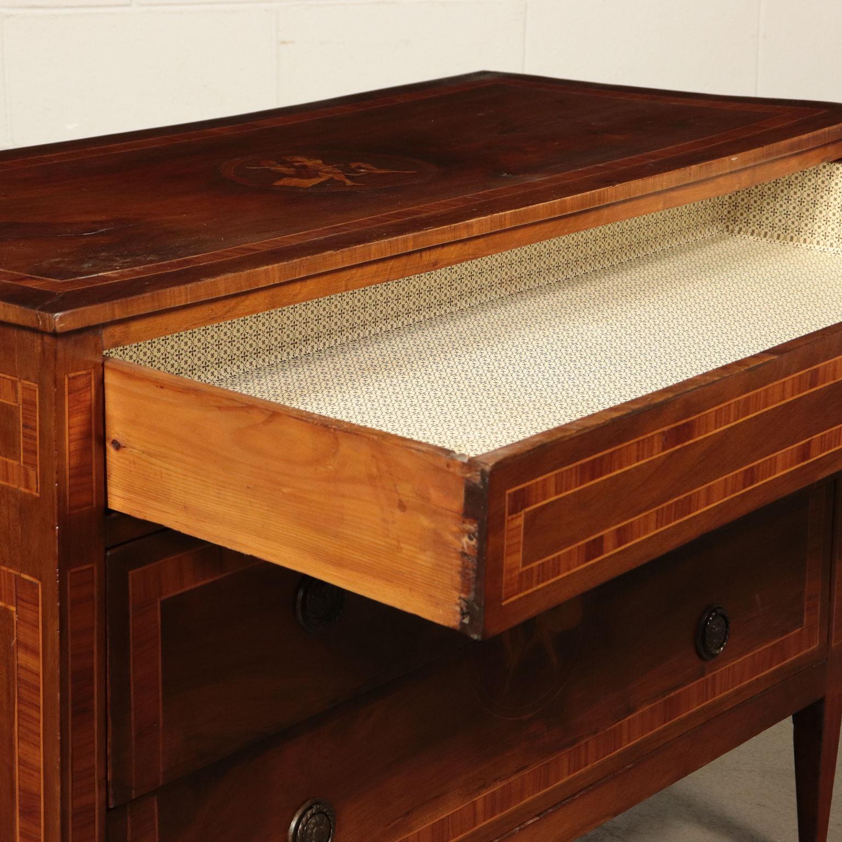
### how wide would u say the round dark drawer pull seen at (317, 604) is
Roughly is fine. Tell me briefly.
About 5 centimetres.

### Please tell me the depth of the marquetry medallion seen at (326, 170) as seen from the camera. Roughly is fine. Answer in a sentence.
The camera is 273 centimetres from the marquetry medallion seen at (326, 170).

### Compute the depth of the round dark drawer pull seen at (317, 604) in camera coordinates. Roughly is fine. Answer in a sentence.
The round dark drawer pull seen at (317, 604) sits about 239 centimetres away.

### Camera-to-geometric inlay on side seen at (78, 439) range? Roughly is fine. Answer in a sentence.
The geometric inlay on side seen at (78, 439) sits about 213 centimetres away.

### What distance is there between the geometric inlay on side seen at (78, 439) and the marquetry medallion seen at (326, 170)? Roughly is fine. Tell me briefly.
71 centimetres or so.

